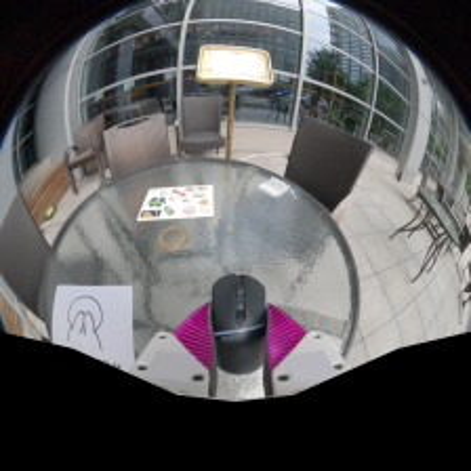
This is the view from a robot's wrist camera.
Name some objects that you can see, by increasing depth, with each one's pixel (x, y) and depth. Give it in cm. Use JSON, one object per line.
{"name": "black metal outdoor table", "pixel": [289, 242], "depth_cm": 43.3}
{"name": "white sticker sheet", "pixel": [190, 200], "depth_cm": 52.0}
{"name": "brown wicker chair", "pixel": [324, 160], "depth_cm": 98.2}
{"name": "brown wicker chair", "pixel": [131, 146], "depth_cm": 105.1}
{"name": "brown wicker chair", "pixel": [200, 123], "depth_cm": 205.6}

